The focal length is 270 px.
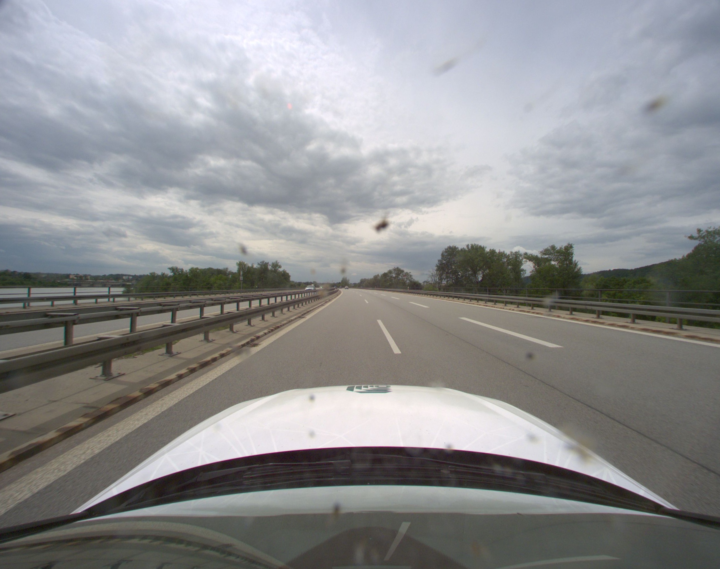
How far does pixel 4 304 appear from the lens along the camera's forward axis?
45.0ft

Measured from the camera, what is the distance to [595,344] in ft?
21.0

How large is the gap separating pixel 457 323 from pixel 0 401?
34.9 feet

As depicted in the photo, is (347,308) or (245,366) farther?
(347,308)

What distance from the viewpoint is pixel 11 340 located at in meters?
6.03

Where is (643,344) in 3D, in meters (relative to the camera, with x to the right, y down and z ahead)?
(6.54, 1.44, 6.33)

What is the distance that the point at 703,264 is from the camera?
78019 millimetres

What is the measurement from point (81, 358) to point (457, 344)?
6.85m

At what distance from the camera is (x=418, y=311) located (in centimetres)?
1528

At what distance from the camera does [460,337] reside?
764 cm

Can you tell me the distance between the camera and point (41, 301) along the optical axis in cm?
1525

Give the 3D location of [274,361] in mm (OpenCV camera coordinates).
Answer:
(-1849, 1591, 5492)

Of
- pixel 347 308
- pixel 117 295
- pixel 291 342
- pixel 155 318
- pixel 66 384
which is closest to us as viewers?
pixel 66 384

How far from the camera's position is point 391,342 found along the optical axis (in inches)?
283

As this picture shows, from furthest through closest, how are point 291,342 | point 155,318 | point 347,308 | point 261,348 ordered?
point 347,308 > point 155,318 > point 291,342 > point 261,348

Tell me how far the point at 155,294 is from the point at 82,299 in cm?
660

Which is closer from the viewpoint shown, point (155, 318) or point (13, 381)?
point (13, 381)

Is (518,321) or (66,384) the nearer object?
(66,384)

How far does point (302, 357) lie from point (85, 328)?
6.93m

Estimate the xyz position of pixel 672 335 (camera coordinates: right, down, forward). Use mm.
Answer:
(8320, 1403, 7300)

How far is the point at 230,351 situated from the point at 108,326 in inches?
188

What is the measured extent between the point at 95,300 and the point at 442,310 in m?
23.6

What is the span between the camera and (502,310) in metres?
15.1
